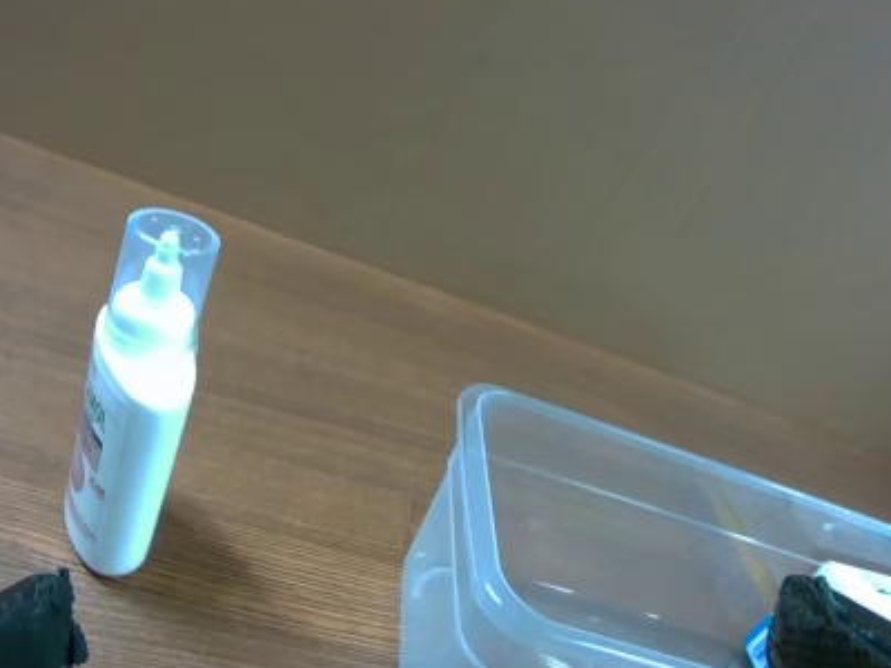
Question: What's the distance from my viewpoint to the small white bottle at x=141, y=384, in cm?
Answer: Approximately 23.5 centimeters.

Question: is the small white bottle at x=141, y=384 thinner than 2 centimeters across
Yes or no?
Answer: no

